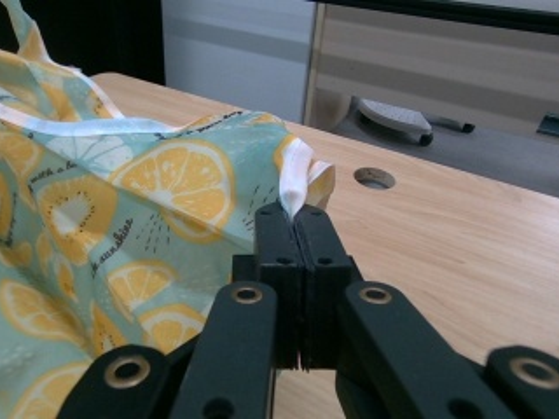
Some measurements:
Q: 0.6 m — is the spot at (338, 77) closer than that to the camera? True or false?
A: false
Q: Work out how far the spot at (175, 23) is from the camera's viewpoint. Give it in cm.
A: 158.0 cm
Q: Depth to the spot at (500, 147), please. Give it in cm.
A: 189.9 cm
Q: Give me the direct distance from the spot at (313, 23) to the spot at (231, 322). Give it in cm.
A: 150.0 cm
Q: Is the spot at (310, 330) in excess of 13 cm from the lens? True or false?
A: false
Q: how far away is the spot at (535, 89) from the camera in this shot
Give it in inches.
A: 47.7 in
